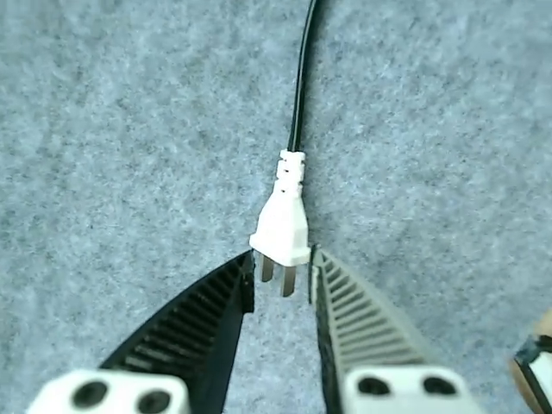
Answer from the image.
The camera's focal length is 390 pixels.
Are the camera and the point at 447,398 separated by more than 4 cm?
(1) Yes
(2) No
(1) Yes
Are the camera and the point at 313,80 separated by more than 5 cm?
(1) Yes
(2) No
(1) Yes
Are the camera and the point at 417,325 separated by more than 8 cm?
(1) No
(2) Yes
(2) Yes
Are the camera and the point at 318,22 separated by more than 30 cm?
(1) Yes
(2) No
(2) No
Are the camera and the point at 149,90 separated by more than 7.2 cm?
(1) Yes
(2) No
(1) Yes
